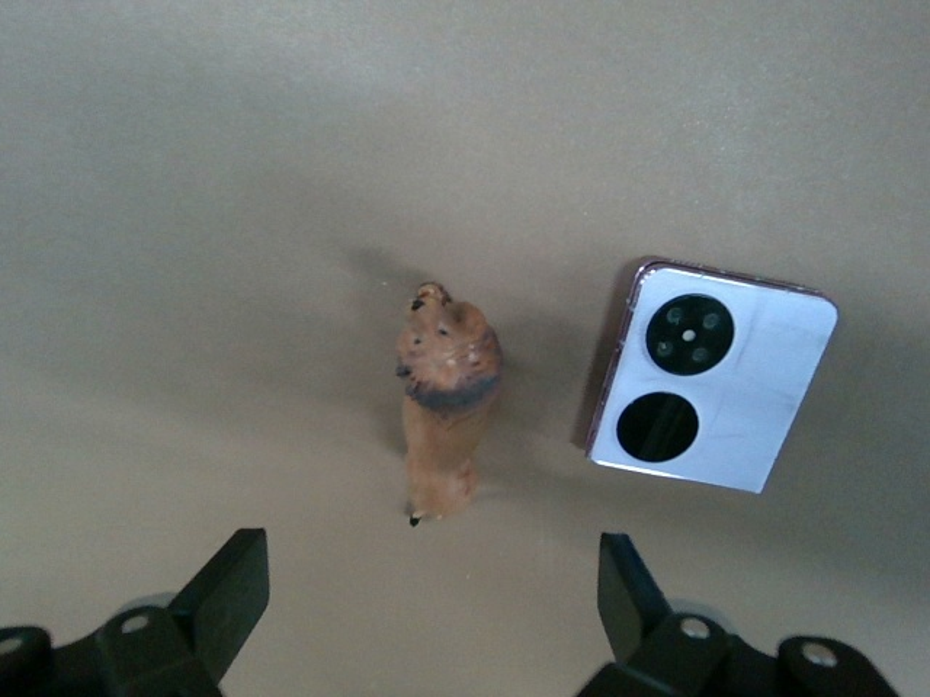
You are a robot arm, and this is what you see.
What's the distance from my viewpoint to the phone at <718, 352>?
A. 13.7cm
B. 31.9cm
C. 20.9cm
C. 20.9cm
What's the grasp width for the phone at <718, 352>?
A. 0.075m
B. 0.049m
A. 0.075m
